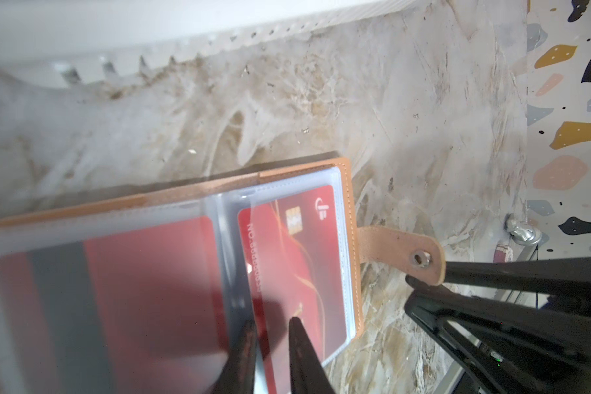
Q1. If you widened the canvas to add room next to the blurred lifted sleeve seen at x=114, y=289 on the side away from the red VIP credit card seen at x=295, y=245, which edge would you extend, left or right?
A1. Left.

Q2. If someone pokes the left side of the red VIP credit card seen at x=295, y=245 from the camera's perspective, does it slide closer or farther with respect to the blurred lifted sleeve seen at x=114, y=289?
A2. Farther.

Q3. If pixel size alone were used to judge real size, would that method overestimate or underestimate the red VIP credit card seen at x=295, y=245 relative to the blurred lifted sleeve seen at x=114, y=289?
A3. Underestimate.

